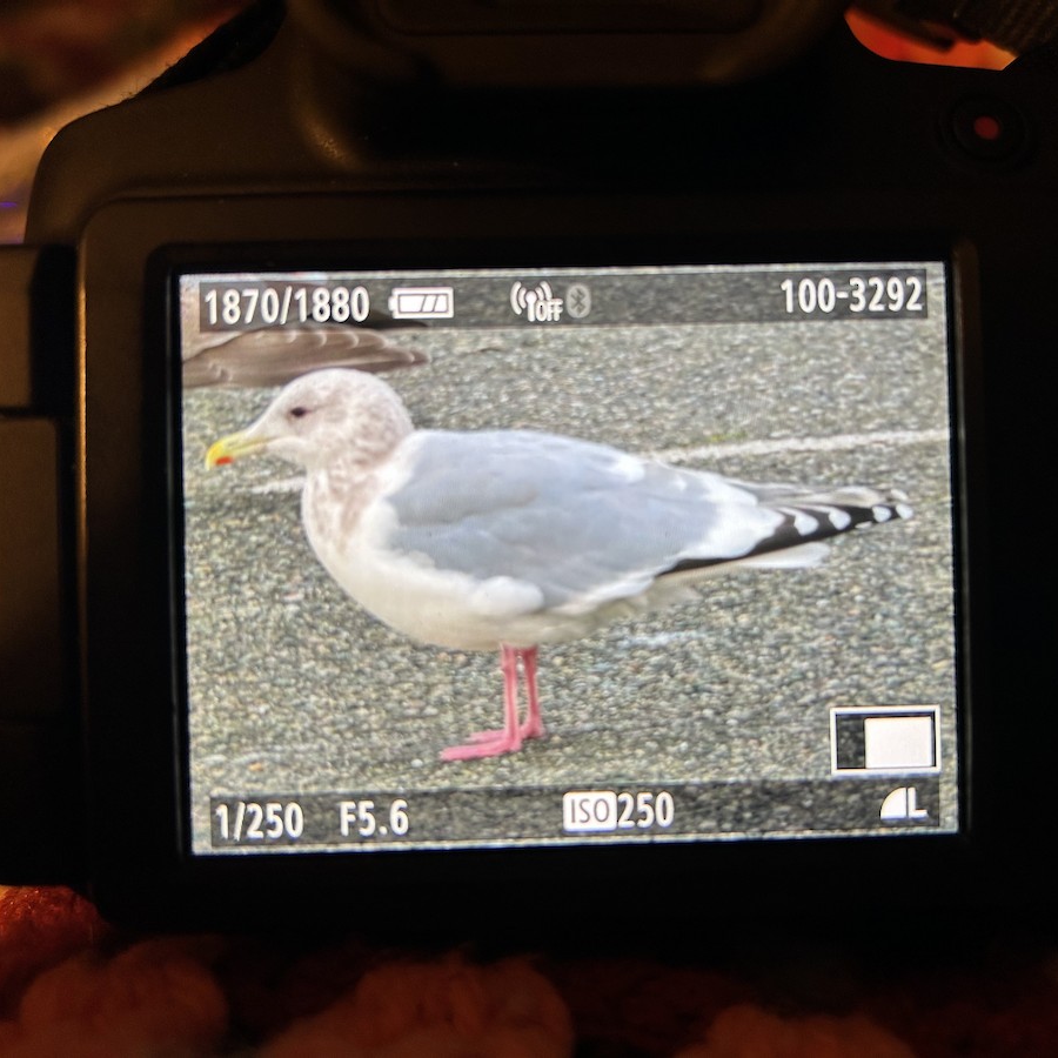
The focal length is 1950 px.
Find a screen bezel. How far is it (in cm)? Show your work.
Location: (155, 562)
Edges: (85, 583), (973, 372)
Size in the image = sqrt((973 - 85)**2 + (583 - 372)**2) = 913 px
Actual size ~ 7.2 cm
Depth = focal length * actual size / size in the image = 1950 * 7.2 / 913 = 15.4 cm
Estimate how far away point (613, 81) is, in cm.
15.1
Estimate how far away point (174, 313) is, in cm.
15.3
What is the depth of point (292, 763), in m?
0.15
